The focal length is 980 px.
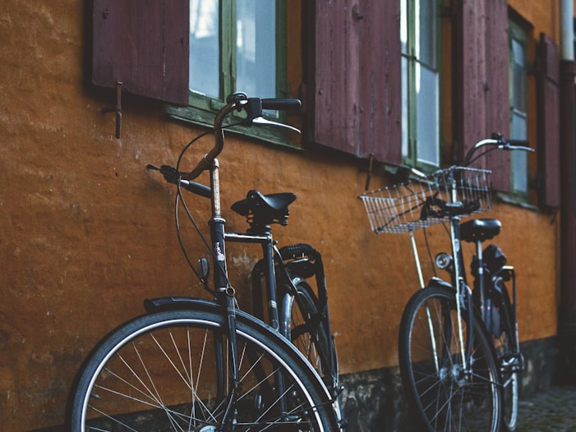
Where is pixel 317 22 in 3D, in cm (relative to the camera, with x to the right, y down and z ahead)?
(15, -97, 493)

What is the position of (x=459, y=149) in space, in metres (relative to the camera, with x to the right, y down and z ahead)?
(1.18, -0.46, 6.79)

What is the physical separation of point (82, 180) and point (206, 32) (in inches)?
46.6

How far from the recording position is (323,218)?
4998mm

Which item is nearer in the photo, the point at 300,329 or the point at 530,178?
the point at 300,329

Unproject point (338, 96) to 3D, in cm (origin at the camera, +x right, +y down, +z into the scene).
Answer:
(26, -62, 509)

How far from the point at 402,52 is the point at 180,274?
287 cm

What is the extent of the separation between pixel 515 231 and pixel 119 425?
5.04m

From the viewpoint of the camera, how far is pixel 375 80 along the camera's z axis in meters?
5.53

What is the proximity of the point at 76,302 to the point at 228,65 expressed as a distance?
4.89ft

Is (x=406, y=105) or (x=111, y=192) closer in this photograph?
(x=111, y=192)

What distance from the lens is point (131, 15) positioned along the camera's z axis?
12.0 feet

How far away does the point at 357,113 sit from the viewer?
17.3 feet

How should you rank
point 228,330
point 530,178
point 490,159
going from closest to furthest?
point 228,330
point 490,159
point 530,178

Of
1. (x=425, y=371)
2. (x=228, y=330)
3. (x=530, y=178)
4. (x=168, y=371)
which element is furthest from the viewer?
(x=530, y=178)

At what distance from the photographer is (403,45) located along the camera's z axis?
6.22m

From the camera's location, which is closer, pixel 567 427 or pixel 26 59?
pixel 26 59

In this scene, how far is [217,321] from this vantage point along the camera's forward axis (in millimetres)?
3072

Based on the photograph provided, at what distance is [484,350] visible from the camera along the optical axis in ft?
17.1

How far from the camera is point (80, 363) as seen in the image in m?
3.36

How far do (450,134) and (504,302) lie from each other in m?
1.38

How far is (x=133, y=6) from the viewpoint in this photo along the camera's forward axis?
144 inches

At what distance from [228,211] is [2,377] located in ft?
4.76
